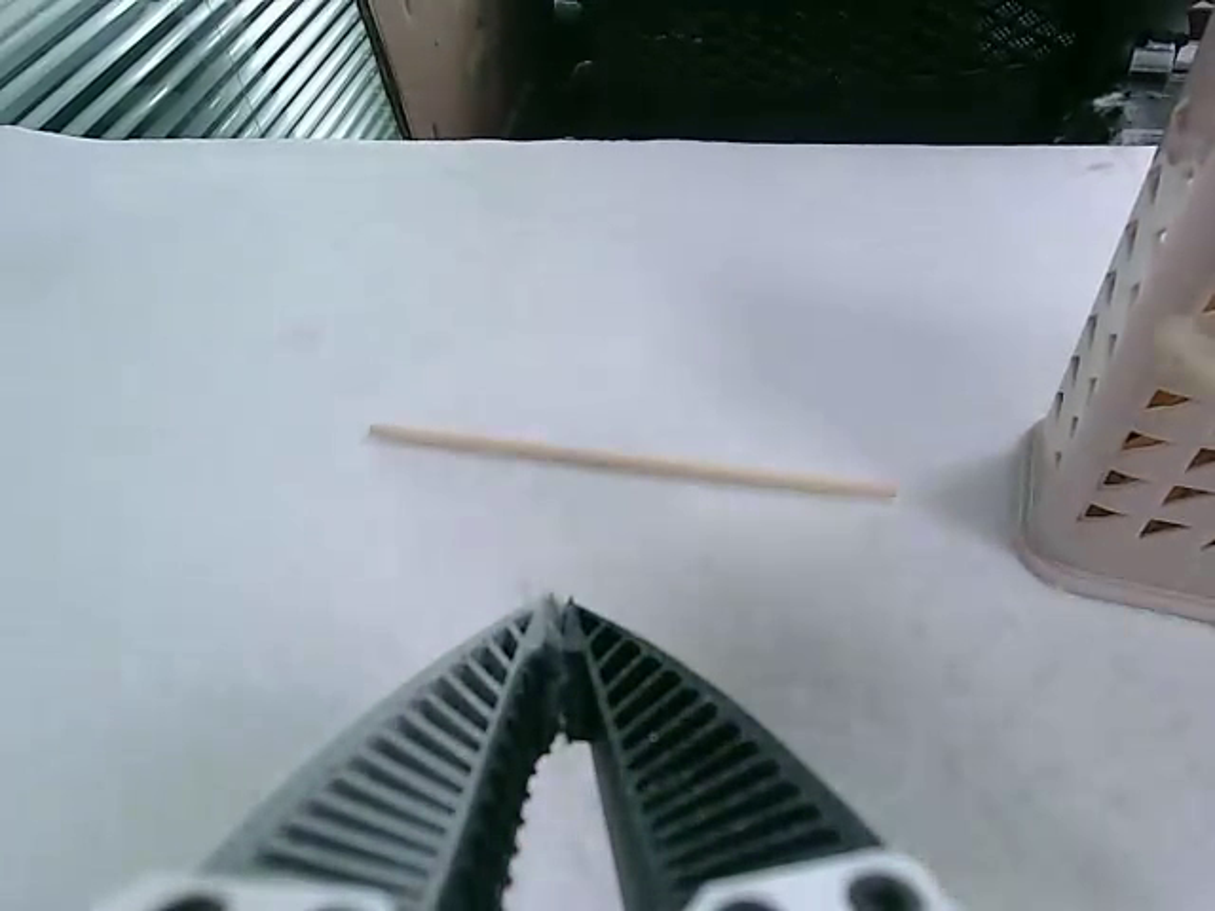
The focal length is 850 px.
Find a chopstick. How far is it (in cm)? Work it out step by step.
Position in the image: (627, 462)
Endpoints: (368, 432), (894, 494)
Size in pixels = √((894 - 368)² + (494 - 432)²) = 530 px
Physical size ≈ 19.1 cm
Distance = focal length · physical size / size in pixels = 850 · 19.1 / 530 = 30.6 cm
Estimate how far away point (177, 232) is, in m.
0.428
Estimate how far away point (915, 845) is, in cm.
21.2
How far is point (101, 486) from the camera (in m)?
0.326
